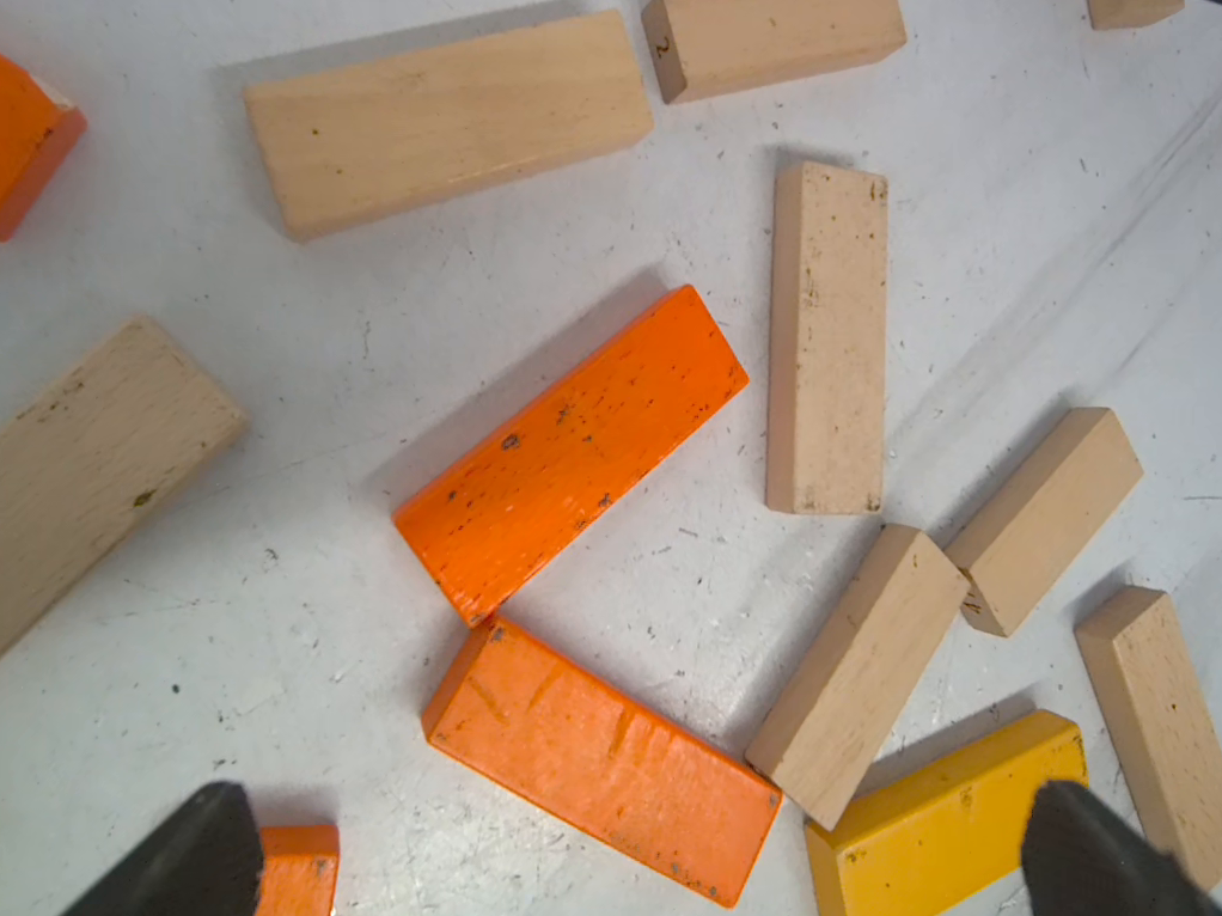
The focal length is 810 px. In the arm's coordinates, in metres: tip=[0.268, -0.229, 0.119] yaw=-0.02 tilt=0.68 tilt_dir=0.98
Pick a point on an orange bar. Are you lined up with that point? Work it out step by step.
Orange bar: at (523, 714)
Spot straight below the gripper: (440, 628)
Offset right in the image: about 0.015 m
Offset up in the image: about -0.017 m
Image right, in the arm's axes = (cos(yaw), sin(yaw)) = (cos(-0.02), sin(-0.02)) = (1.000, -0.020)
Image up, in the arm's axes = (-sin(yaw), cos(yaw)) = (0.020, 1.000)
Move = offset right * image right + offset up * image up = 0.015 * (1.000, -0.020) + (-0.017) * (0.020, 1.000) = (0.015, -0.017) m
New position = tip + move = (0.268, -0.229) + (0.015, -0.017) = (0.283, -0.246) m
Length of the move = sqrt(0.015^2 + (-0.017)^2) = 0.023 m
Lined up (within 0.02 m)? 0.023 >= 0.02, so no
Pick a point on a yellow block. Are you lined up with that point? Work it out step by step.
Yellow block: at (921, 844)
Spot straight below the gripper: (440, 628)
Offset right in the image: about 0.126 m
Offset up in the image: about -0.061 m
Image right, in the arm's axes = (cos(yaw), sin(yaw)) = (cos(-0.02), sin(-0.02)) = (1.000, -0.020)
Image up, in the arm's axes = (-sin(yaw), cos(yaw)) = (0.020, 1.000)
Move = offset right * image right + offset up * image up = 0.126 * (1.000, -0.020) + (-0.061) * (0.020, 1.000) = (0.125, -0.064) m
New position = tip + move = (0.268, -0.229) + (0.125, -0.064) = (0.393, -0.293) m
Length of the move = sqrt(0.125^2 + (-0.064)^2) = 0.140 m
Lined up (within 0.02 m)? 0.140 >= 0.02, so no
